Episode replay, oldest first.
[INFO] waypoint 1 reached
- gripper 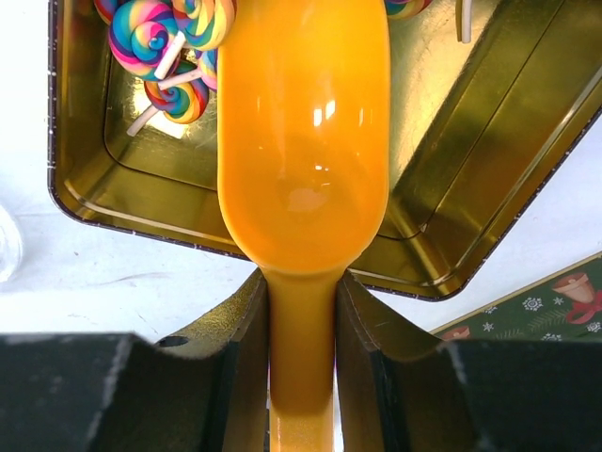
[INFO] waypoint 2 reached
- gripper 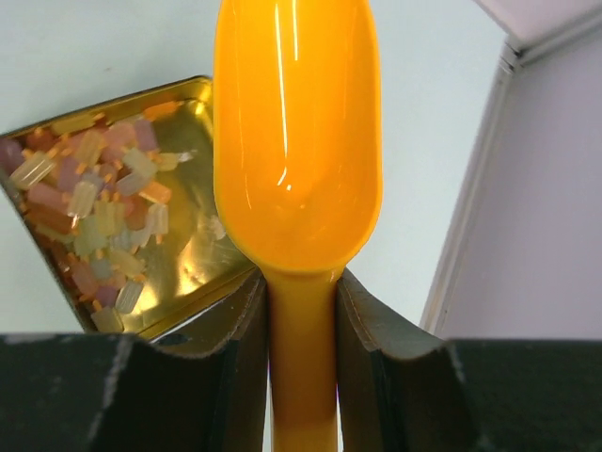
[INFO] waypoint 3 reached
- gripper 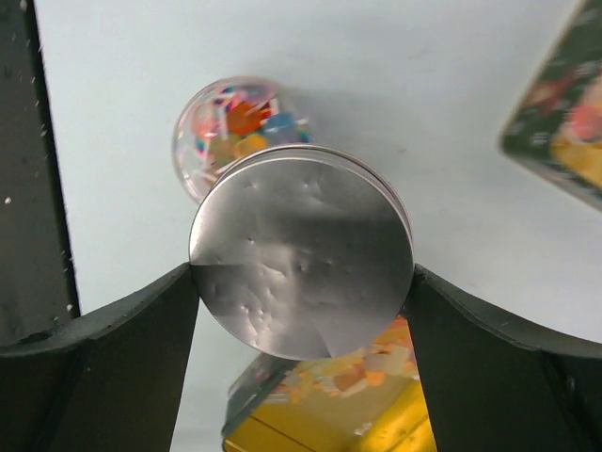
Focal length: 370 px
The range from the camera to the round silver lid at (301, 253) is 13.1 cm.
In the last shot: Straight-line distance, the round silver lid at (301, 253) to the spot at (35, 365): 8.5 cm.
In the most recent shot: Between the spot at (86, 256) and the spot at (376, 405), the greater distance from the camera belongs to the spot at (376, 405).
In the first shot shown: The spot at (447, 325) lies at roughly 26.0 cm from the camera.
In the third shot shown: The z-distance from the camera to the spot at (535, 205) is 29.5 cm.
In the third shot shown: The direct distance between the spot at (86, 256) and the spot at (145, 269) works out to 4.5 cm.
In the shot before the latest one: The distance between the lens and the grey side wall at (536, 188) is 48.1 cm.
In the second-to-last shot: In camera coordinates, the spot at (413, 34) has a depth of 47.2 cm.
